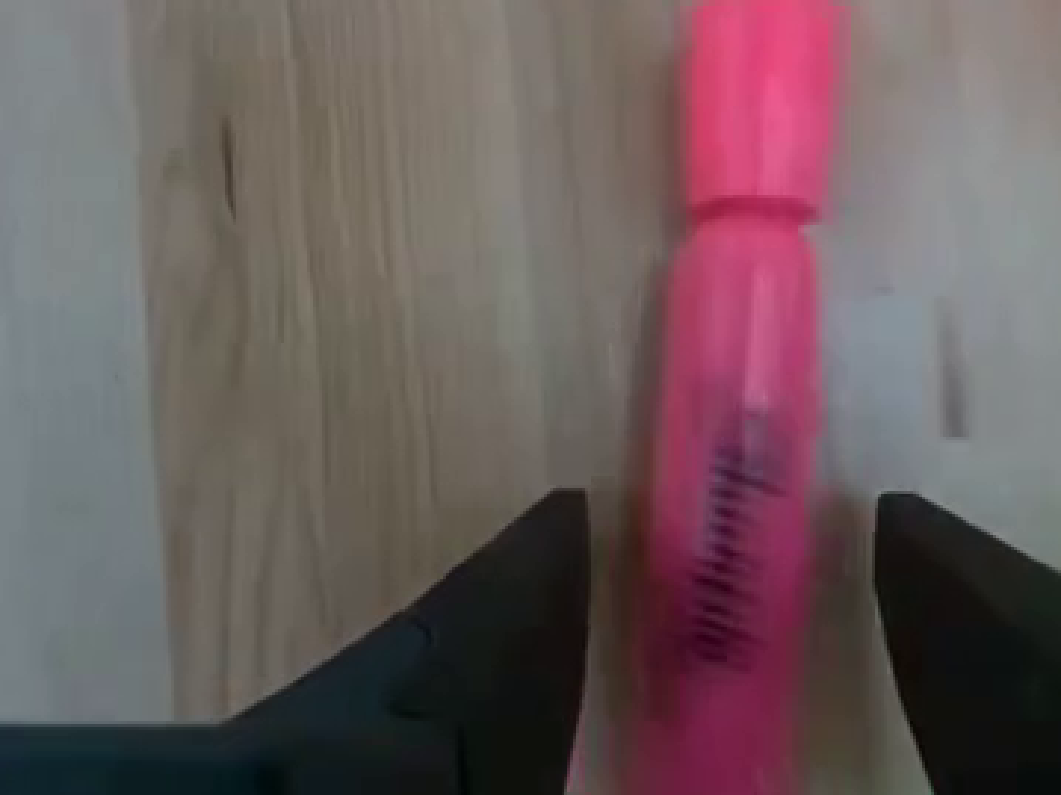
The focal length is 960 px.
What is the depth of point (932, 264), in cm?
11.8
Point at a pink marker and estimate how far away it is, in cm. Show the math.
Pixel: (728, 415)
Opposite edges: (653, 420), (815, 431)
Apparent size = sqrt((815 - 653)^2 + (431 - 420)^2) = 162 px
Physical size: about 1.7 cm
Distance = focal length * physical size / apparent size = 960 * 1.7 / 162 = 10.1 cm
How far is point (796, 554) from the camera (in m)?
0.102
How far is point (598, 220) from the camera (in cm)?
11.4
